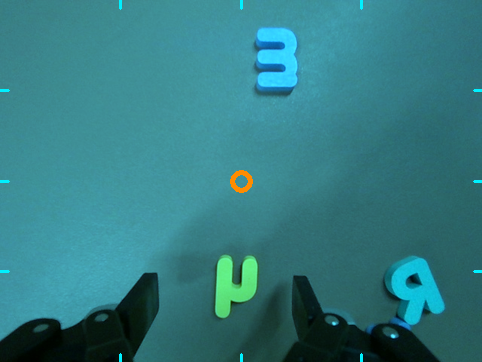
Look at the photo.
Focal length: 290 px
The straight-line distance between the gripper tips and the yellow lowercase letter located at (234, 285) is 0.008m.
